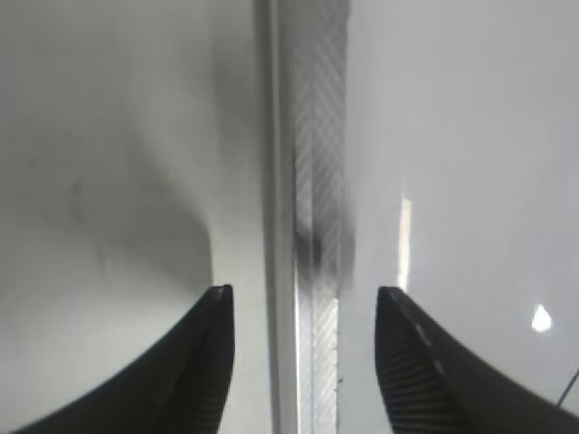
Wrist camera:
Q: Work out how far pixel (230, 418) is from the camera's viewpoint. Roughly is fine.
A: 15 cm
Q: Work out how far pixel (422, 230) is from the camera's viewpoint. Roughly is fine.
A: 15 cm
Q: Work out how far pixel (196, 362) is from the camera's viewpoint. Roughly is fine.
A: 8 cm
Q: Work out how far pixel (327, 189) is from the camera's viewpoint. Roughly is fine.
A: 13 cm
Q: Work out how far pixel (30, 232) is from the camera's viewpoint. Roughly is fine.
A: 11 cm
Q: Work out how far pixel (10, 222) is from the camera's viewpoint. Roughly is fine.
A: 10 cm
